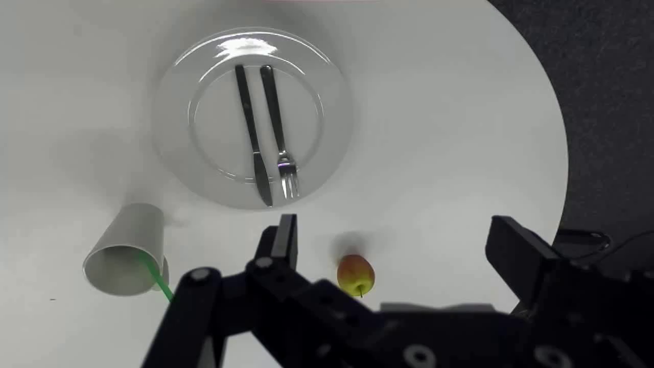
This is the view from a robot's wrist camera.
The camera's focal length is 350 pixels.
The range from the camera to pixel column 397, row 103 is 51.0 cm.
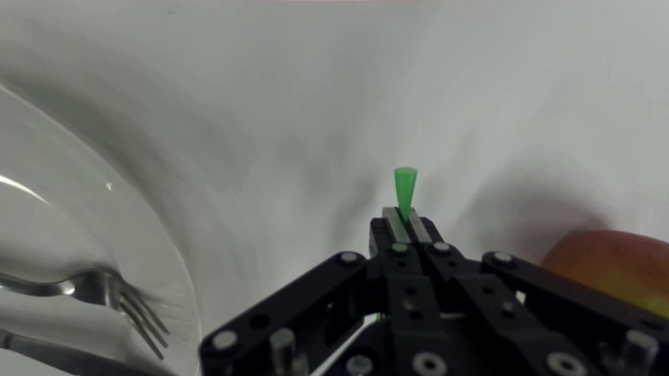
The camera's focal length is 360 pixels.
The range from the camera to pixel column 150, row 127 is 16.7 cm.
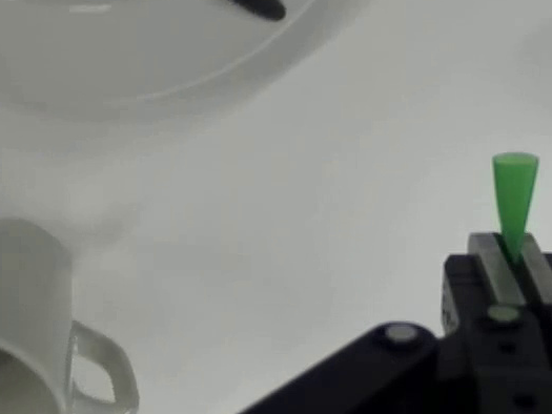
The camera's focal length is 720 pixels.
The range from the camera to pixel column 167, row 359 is 42.0 cm.
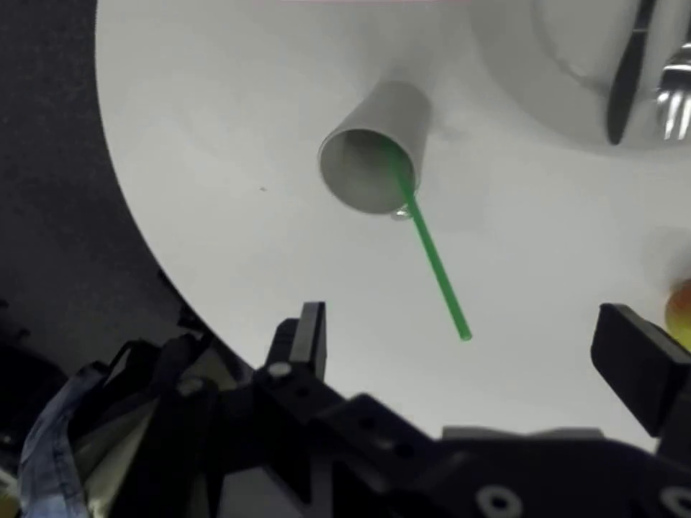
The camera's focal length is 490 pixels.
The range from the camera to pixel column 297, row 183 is 59.0 cm.
